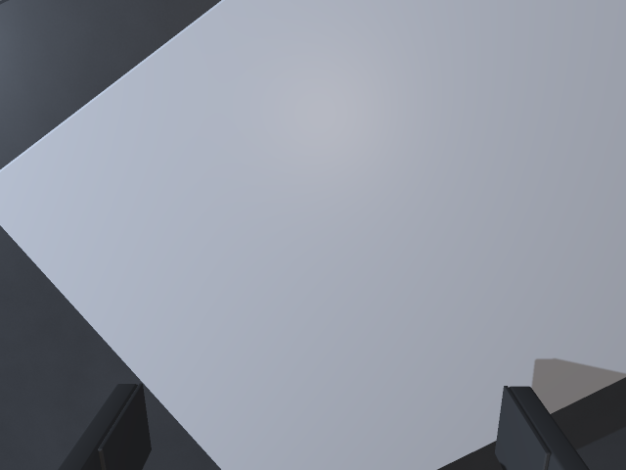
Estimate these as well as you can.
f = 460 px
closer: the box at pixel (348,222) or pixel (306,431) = The box at pixel (348,222).
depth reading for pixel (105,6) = 20.2cm.
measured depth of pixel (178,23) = 20.4cm.
